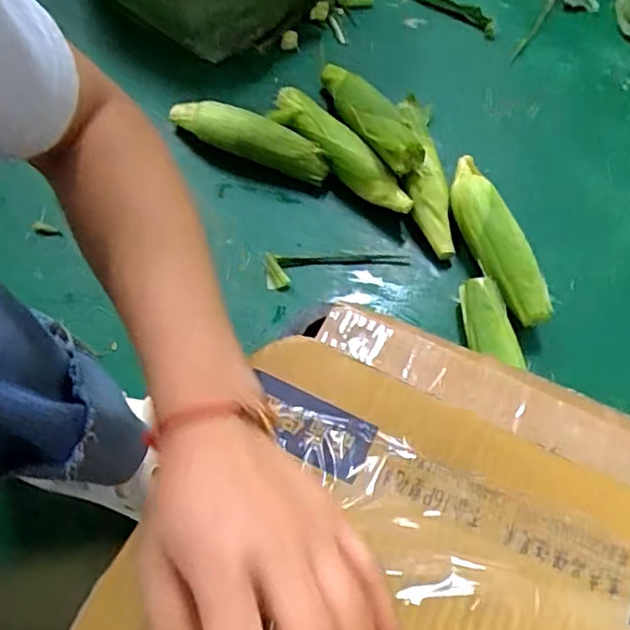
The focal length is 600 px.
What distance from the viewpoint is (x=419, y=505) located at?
33.0cm

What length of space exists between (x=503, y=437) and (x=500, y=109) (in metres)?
0.682

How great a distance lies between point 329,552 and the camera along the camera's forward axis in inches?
9.88

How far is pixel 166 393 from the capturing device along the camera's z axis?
295 millimetres

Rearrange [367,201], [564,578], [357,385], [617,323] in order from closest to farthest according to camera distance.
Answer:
[564,578], [357,385], [617,323], [367,201]

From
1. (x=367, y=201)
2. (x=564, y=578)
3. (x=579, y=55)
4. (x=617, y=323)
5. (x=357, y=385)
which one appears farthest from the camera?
(x=579, y=55)

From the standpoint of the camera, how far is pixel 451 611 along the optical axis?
0.980 feet

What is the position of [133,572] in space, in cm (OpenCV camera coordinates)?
(-10.1, 14.3, 33.4)

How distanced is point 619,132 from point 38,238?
82.4cm

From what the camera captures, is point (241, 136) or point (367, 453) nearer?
point (367, 453)

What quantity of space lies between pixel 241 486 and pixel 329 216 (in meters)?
0.576

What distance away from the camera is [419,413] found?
0.347 metres

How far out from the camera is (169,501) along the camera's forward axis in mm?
254

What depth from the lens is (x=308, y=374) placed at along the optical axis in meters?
0.364

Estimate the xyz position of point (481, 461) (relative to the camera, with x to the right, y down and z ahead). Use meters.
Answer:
(0.093, 0.081, 0.336)

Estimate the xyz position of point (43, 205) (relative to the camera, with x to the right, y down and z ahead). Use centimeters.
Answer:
(-34.7, -14.0, 77.2)

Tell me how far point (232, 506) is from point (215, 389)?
2.71 inches

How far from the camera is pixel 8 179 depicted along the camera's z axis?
0.765 meters

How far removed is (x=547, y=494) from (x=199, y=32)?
0.803 m

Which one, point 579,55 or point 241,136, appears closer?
point 241,136

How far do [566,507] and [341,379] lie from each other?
0.460ft

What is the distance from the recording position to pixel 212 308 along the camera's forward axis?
32.8cm

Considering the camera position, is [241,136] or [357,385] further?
[241,136]
